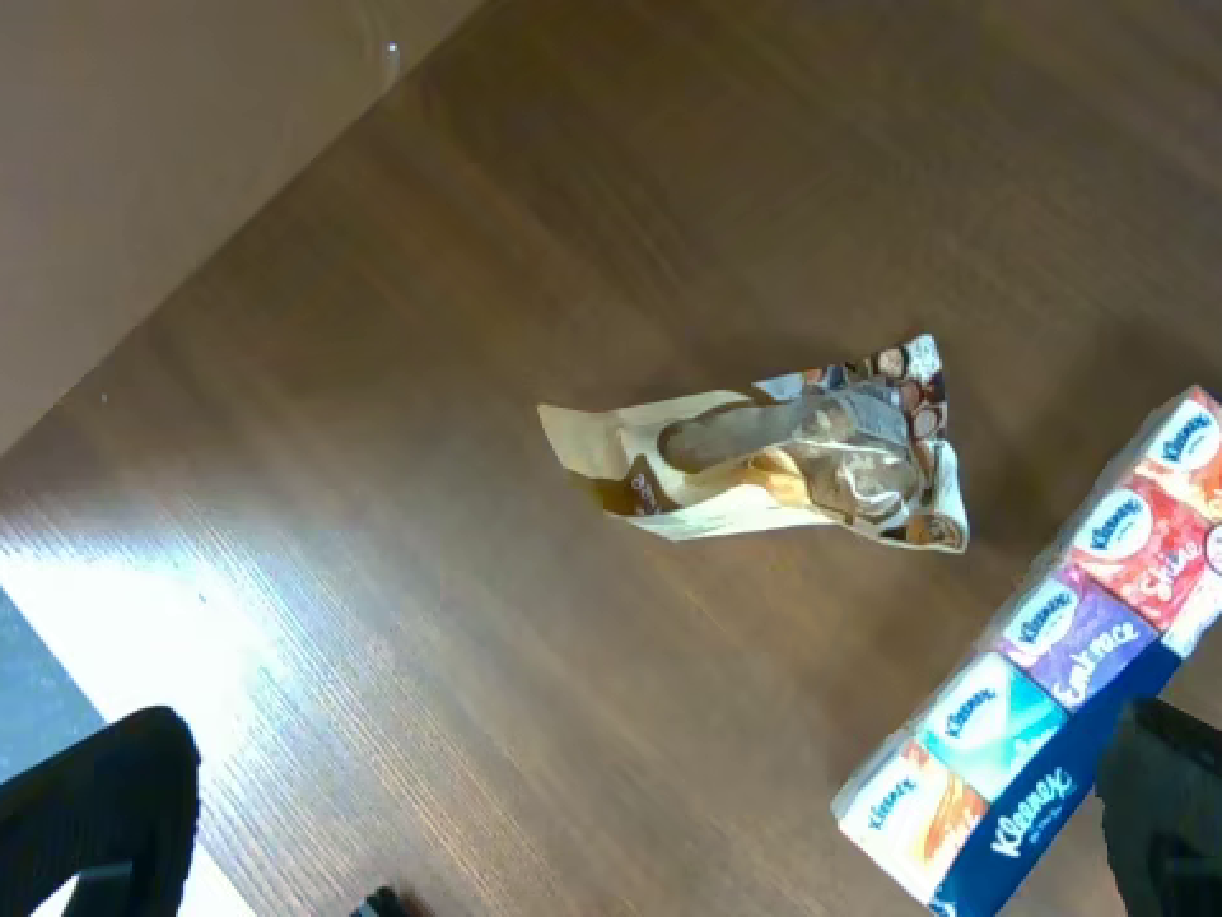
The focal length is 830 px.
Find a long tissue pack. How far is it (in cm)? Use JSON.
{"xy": [953, 806], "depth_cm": 35.9}
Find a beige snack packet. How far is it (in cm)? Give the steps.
Location: (813, 449)
Opposite edges: (605, 505), (946, 442)
Apparent span = sqrt((946 - 605)^2 + (505 - 442)^2) = 347 px
Physical span: about 17.3 cm
Distance = focal length * physical span / apparent span = 830 * 17.3 / 347 = 41.4 cm
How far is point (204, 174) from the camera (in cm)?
47.6
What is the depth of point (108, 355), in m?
0.511
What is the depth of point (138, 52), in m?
0.401
